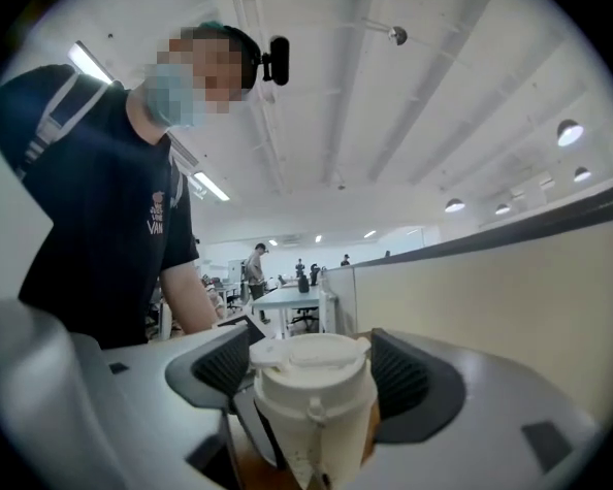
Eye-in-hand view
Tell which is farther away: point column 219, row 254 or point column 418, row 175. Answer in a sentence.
Between point column 219, row 254 and point column 418, row 175, the greater distance from the camera belongs to point column 219, row 254.

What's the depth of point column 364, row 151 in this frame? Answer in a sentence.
The distance between the lens and point column 364, row 151 is 11 feet.

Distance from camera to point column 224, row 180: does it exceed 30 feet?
no

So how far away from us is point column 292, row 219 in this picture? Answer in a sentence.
The scene depth at point column 292, row 219 is 15 feet.

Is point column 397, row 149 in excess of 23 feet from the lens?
no

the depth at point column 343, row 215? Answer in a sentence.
Point column 343, row 215 has a depth from the camera of 15 feet.

